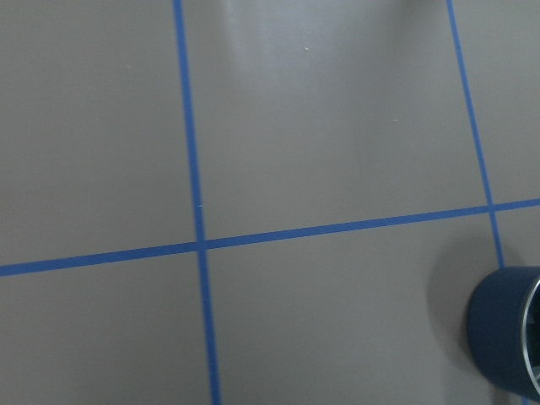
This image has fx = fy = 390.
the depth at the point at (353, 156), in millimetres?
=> Looks like 499 millimetres.
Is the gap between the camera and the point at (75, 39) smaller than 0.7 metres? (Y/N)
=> Y
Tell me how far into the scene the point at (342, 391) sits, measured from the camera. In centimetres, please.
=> I'd say 45.2 centimetres.
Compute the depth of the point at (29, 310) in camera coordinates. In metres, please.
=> Roughly 0.372 metres.
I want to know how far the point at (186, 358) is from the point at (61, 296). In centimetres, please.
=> About 13.8 centimetres.
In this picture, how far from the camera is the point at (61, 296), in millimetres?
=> 382 millimetres or so.
